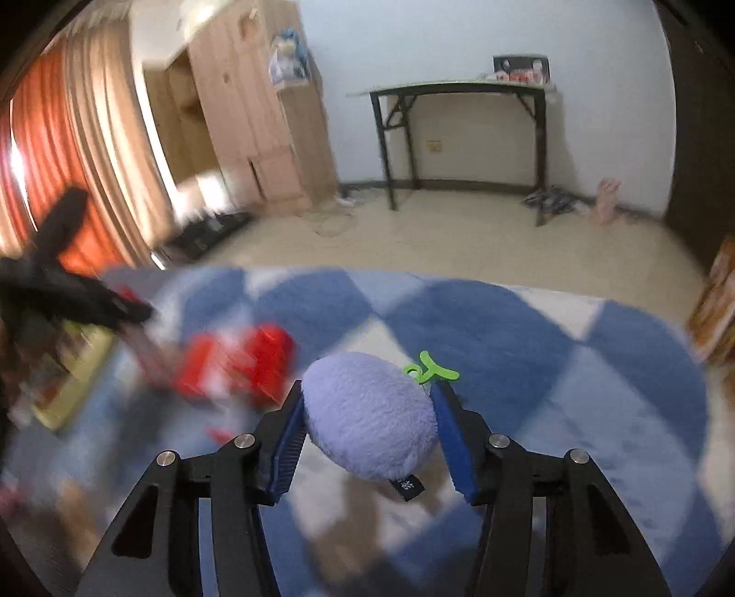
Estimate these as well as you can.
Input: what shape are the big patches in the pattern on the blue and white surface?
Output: roughly diamond-shaped
Input: I'd like the distance from the camera to the black-legged table at (475, 88). Use centimeters.
Output: The camera is 95.2 centimetres from the black-legged table at (475, 88).
Input: please estimate depth for pixel (449, 398)
Use centimeters.
Output: I'd estimate 10.0 centimetres.
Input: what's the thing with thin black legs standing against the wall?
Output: It's a table.
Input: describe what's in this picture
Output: A black gripper holds a fuzzy lilac object over a blue and white patterned surface, with a table, wooden cabinets and orange curtains in the room behind.
Input: From where this photo was taken, how far away is pixel (287, 371), in centimeters?
Output: Close to 22.9 centimetres.
Input: how far past the round lilac plush at (367, 418) is the wooden cupboard at (257, 128), depth-wise
Use centimeters.
Output: Close to 129.5 centimetres.
